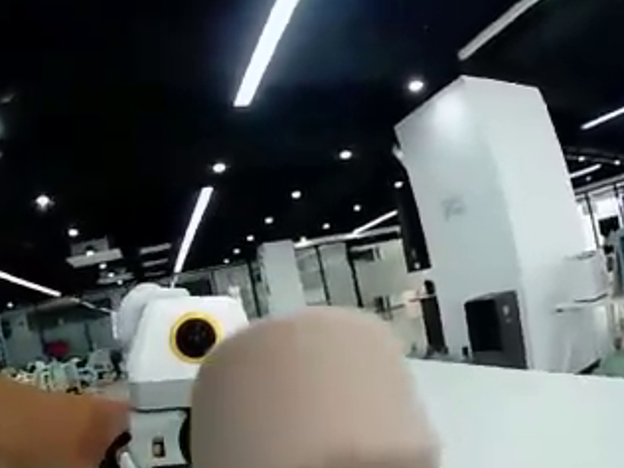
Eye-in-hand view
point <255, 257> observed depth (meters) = 6.018
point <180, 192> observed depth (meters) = 4.687
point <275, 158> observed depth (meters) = 4.397
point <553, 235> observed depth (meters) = 2.915
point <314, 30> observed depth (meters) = 2.589
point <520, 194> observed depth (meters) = 2.877
